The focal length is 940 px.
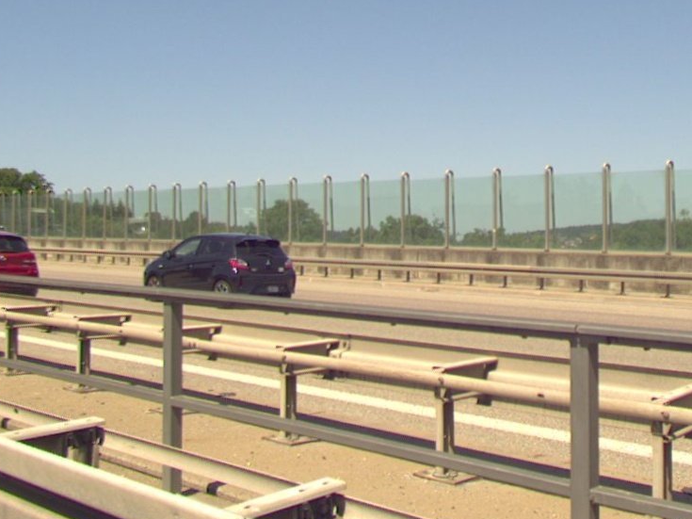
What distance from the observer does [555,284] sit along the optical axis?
89.6 ft

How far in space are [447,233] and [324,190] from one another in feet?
20.1

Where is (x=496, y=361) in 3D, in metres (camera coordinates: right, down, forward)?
(1.84, 1.20, 11.35)

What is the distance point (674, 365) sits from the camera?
37.1 ft

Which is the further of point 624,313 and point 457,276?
point 457,276

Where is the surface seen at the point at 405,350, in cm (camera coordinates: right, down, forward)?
(80, 117, 1242)

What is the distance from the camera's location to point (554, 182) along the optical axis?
27553 millimetres

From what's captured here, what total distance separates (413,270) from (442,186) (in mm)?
2930

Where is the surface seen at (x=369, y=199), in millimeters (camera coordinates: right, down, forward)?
(870, -2096, 33318)

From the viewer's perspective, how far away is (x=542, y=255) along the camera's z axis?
27701 millimetres

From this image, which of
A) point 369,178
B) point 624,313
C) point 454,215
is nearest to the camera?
point 624,313

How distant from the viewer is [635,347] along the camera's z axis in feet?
43.6

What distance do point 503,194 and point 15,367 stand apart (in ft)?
69.6

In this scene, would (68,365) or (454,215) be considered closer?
(68,365)

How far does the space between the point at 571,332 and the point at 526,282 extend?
12673 mm

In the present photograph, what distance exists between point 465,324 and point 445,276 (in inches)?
465

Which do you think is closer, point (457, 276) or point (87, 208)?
point (457, 276)

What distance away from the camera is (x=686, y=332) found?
52.7 ft

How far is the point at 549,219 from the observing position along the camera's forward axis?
27661 mm

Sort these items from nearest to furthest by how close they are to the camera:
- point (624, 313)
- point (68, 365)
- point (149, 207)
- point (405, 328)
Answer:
point (68, 365) < point (405, 328) < point (624, 313) < point (149, 207)

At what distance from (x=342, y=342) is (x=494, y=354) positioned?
2.39 m

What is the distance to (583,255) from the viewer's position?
26.6m

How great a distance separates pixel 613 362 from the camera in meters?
11.3
